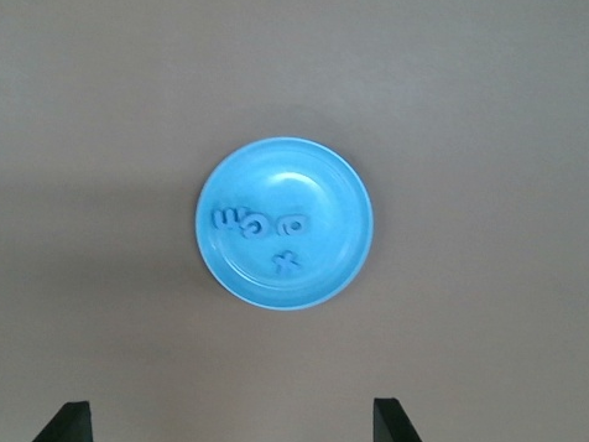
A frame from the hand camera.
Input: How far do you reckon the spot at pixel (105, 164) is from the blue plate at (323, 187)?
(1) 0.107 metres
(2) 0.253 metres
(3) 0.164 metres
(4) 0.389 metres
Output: 2
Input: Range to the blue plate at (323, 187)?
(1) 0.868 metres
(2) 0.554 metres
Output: 2
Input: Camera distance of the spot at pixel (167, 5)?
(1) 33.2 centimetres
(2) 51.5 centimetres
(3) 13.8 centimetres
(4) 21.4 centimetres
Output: 2
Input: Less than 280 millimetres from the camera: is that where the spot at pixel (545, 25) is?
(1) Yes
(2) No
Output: 2
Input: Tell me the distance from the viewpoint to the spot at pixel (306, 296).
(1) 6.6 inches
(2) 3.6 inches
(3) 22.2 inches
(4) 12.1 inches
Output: 3
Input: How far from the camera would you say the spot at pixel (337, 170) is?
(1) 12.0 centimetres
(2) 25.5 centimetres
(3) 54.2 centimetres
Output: 3
